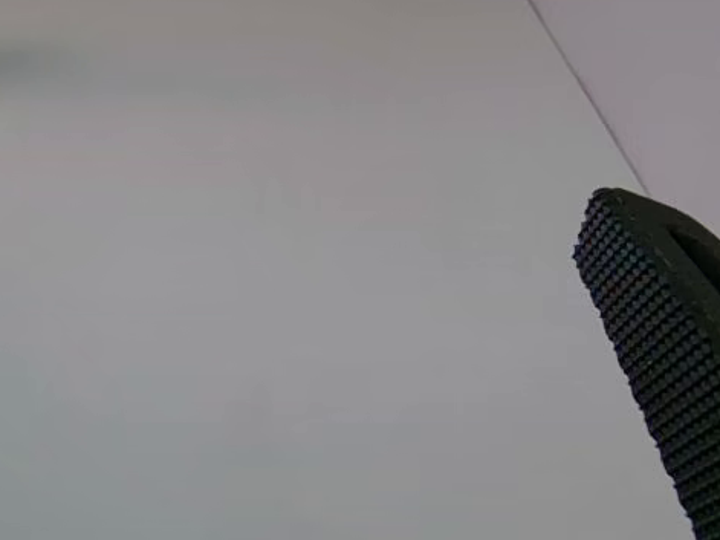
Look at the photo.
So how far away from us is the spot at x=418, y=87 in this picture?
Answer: 56 cm
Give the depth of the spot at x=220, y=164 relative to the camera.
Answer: 47 cm
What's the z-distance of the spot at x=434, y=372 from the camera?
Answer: 39 cm
